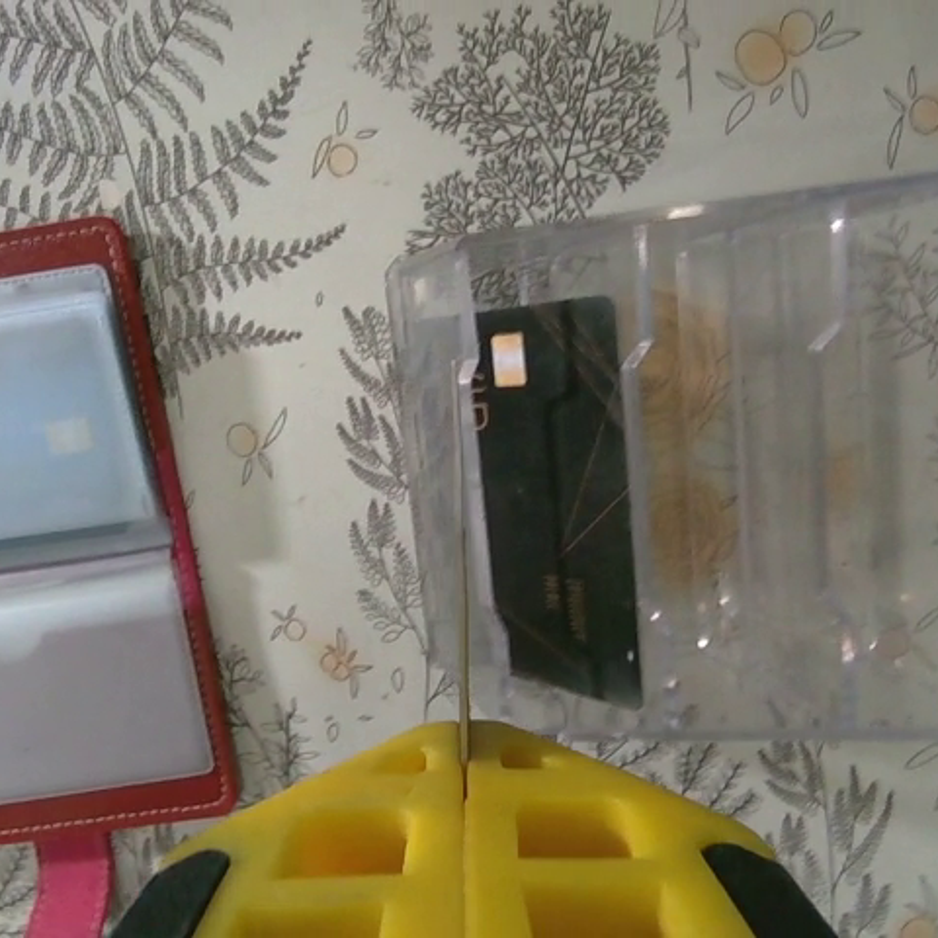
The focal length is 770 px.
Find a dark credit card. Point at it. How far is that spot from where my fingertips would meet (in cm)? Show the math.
Where the fingertips would meet: pixel (463, 759), depth ≈ 9.3 cm
Dark credit card: pixel (546, 385), depth ≈ 15.3 cm
Forward = object depth - fingertip depth = 15.3 - 9.3 = 6.0 cm
Right of the fingertips ≈ 1.7 cm
Down from the fingertips ≈ -5.2 cm
Distance = sqrt(forward^2 + right^2 + down^2) = sqrt(6.0^2 + 1.7^2 + (-5.2)^2) = 8.1 cm
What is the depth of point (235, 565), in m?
0.201
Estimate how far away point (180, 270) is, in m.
0.189
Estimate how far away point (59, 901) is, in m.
0.209
